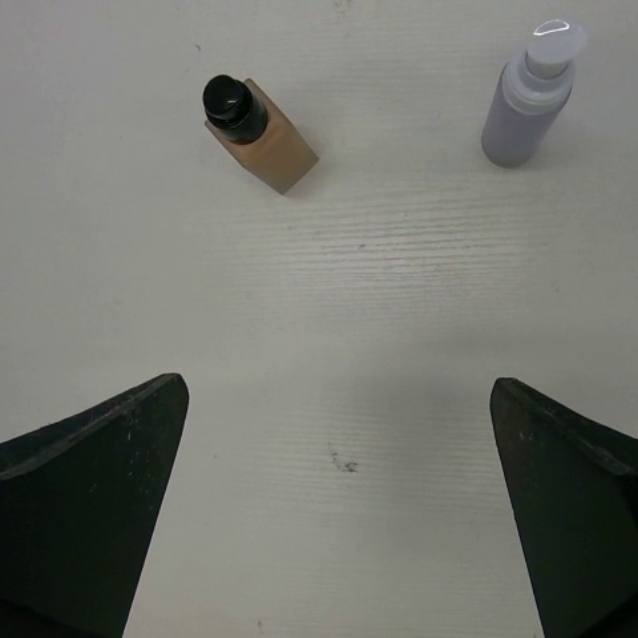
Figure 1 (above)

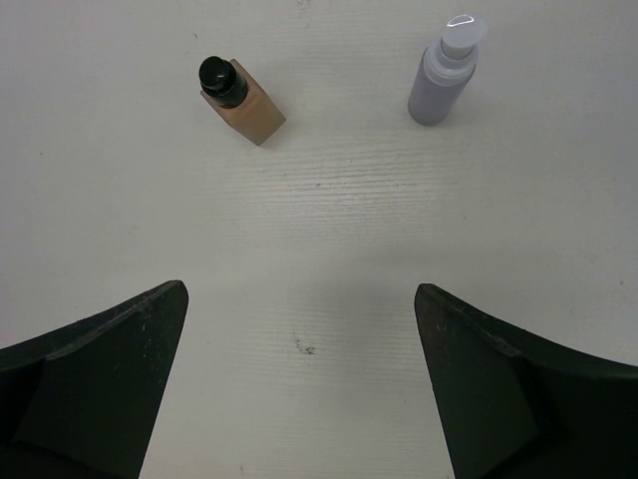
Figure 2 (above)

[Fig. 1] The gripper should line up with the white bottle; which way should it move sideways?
right
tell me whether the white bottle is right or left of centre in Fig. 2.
right
